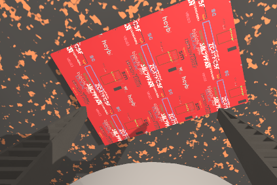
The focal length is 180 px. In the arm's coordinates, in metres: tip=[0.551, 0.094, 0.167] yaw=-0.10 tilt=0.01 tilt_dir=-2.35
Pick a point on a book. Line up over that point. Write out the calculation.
Book: pixel (158, 68)
Where the gripper would land: (154, 78)
Offset right in the image ≈ 0.005 m
Offset up in the image ≈ 0.012 m
Image right, in the arm's axes = (cos(yaw), sin(yaw)) = (cos(-0.10), sin(-0.10)) = (0.995, -0.100)
Image up, in the arm's axes = (-sin(yaw), cos(yaw)) = (0.100, 0.995)
Move = offset right × image right + offset up × image up = 0.005 × (0.995, -0.100) + 0.012 × (0.100, 0.995) = (0.006, 0.011) m
Target = tip + move = (0.551, 0.094) + (0.006, 0.011) = (0.557, 0.105) m
Distance to move = √(0.006² + 0.011²) = 0.013 m
Lined up already (within 0.02 m)? 0.013 < 0.02, so yes
